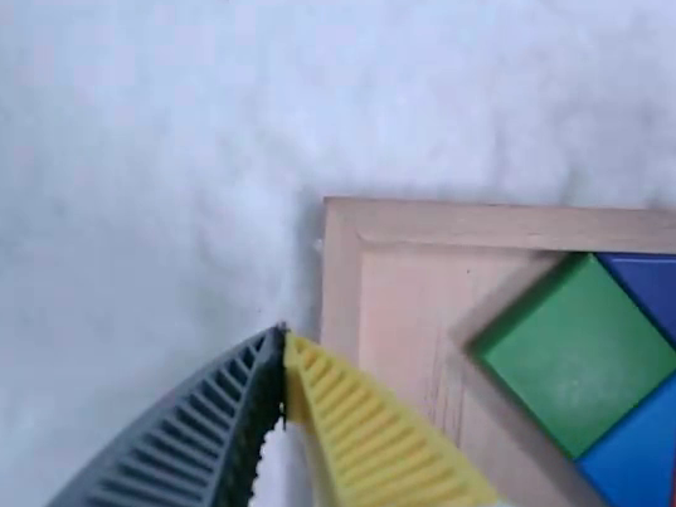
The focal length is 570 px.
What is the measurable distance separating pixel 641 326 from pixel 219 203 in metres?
0.092

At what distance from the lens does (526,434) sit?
0.131 meters

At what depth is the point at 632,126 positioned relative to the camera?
12.8 centimetres

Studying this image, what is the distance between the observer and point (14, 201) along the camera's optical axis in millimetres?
116

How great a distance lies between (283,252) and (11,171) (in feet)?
0.194

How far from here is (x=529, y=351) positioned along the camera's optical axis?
121 millimetres

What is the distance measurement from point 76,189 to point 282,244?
45mm

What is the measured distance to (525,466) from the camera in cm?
13.2

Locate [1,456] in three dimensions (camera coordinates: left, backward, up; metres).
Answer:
(0.074, -0.124, -0.045)

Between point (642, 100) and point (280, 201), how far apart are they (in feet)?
0.266

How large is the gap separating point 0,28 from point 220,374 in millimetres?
82

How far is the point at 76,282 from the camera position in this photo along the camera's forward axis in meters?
0.120

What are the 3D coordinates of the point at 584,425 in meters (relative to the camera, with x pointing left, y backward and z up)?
(-0.051, -0.125, -0.036)

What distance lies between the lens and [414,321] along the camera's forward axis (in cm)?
12.4

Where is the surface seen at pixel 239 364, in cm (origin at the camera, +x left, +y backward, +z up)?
(1.9, -10.8, -2.1)

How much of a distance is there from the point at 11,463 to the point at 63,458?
11 mm

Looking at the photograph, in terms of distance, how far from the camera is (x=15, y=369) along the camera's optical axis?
12.1 cm

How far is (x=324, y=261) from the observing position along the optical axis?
118 millimetres
